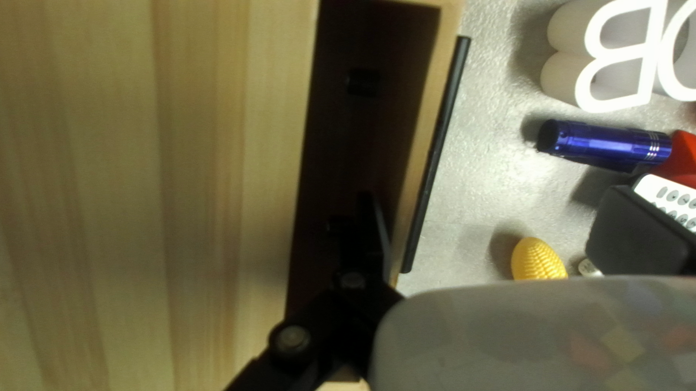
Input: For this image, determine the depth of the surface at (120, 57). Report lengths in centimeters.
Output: 9.3
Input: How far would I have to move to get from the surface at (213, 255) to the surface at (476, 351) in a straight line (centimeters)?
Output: 8.2
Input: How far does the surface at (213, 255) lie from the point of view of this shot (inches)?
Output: 4.7
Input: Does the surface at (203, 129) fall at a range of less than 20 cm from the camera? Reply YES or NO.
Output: YES.
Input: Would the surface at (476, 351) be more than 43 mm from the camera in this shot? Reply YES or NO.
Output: YES.
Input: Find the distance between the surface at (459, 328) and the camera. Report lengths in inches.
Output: 2.9
